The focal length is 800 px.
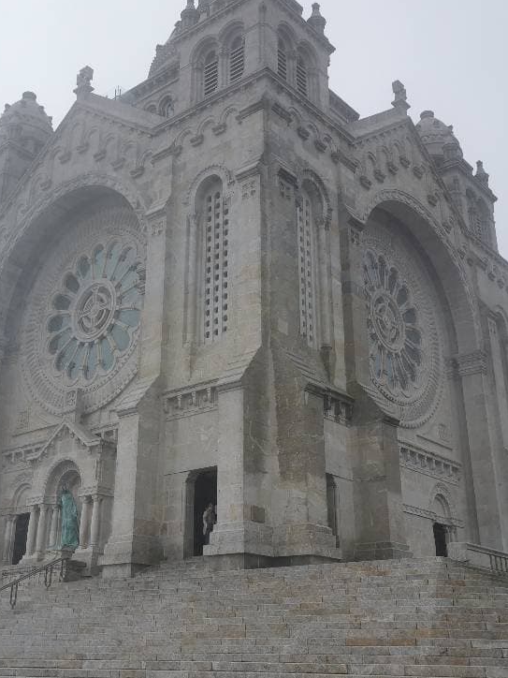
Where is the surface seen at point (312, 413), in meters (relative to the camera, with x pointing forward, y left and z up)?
(19.33, -1.39, -1.75)

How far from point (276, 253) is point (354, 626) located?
1142cm

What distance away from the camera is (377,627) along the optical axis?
10.9m

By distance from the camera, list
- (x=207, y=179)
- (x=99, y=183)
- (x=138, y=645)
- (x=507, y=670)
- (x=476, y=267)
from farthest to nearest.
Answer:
1. (x=476, y=267)
2. (x=99, y=183)
3. (x=207, y=179)
4. (x=138, y=645)
5. (x=507, y=670)

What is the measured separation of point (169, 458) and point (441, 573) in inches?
367

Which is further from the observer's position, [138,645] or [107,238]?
[107,238]

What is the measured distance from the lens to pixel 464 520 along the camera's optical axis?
2817 cm

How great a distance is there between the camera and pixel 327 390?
67.0 ft

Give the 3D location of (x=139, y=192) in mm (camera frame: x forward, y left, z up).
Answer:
(25642, 3689, 4738)

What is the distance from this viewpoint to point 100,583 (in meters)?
17.6

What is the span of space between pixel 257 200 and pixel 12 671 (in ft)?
42.1

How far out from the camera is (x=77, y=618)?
1482 cm

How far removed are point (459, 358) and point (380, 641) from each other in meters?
21.3

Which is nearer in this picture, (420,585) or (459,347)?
(420,585)

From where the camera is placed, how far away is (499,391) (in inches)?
1210

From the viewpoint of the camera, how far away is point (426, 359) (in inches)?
1170

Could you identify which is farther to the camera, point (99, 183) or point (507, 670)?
point (99, 183)

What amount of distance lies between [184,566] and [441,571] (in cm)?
729

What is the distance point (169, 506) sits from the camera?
65.7 ft

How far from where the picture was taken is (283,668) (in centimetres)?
1015

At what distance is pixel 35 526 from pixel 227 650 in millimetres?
15063

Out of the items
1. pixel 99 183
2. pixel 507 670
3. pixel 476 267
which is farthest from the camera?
pixel 476 267

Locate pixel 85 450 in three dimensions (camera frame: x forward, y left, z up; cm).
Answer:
(2402, 504, -333)
